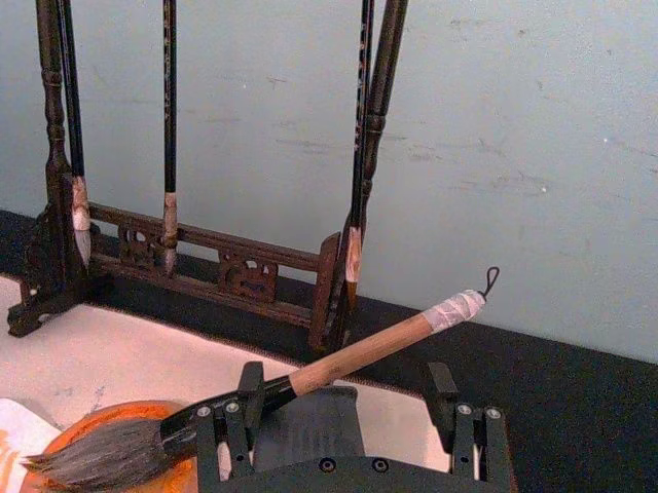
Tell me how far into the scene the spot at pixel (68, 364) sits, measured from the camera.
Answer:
0.312m
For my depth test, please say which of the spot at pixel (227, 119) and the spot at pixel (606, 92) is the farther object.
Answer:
the spot at pixel (227, 119)
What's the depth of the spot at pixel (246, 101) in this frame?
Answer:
0.432m
